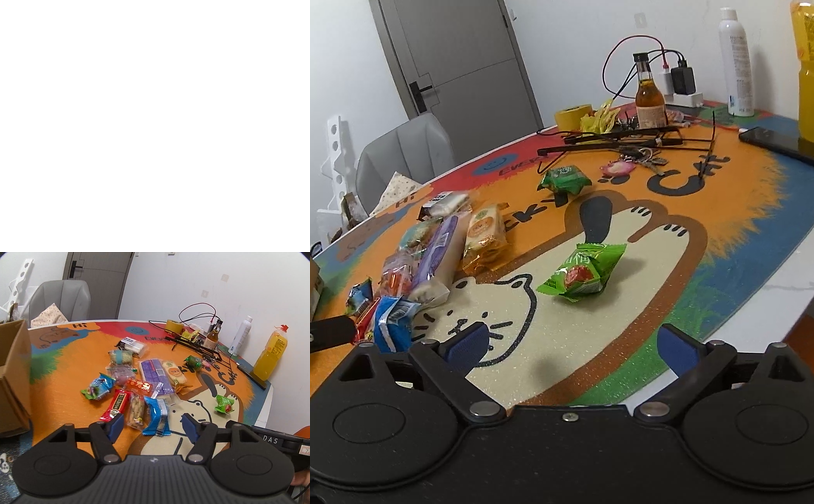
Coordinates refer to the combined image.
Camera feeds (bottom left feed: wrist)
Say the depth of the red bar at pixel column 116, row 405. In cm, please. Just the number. 20.7
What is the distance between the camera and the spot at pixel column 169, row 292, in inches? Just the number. 43.1
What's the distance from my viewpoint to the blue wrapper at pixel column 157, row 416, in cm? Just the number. 19.5
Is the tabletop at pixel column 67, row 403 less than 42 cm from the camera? yes
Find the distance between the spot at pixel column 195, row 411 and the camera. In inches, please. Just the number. 10.7
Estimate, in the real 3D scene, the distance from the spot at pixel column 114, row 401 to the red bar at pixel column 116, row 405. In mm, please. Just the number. 9
